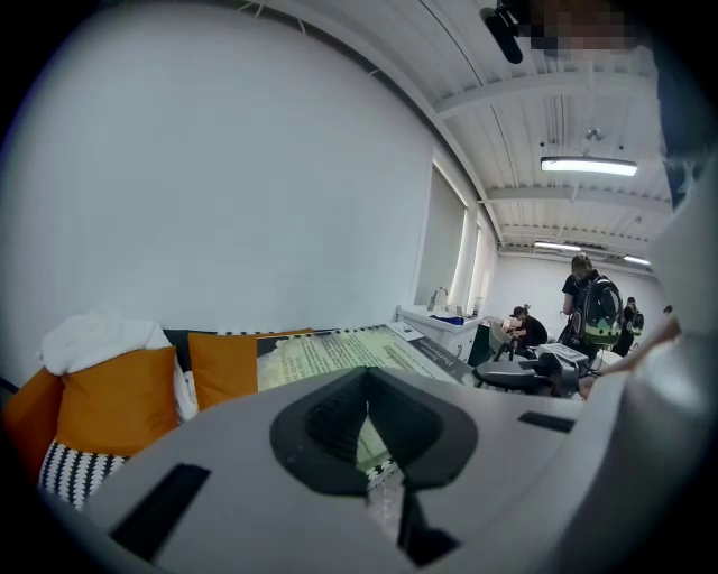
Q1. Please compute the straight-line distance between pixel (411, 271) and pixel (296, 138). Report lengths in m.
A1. 0.865

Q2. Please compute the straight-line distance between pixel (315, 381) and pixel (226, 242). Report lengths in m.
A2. 0.474

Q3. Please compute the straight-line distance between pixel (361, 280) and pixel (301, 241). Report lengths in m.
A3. 0.327

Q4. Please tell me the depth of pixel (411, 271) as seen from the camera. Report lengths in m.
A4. 1.004

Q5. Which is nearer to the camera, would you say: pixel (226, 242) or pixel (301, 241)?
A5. pixel (226, 242)

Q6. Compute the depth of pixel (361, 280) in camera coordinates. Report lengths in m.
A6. 0.755

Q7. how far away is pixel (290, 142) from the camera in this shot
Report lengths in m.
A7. 0.383

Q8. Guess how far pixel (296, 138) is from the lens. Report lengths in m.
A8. 0.387

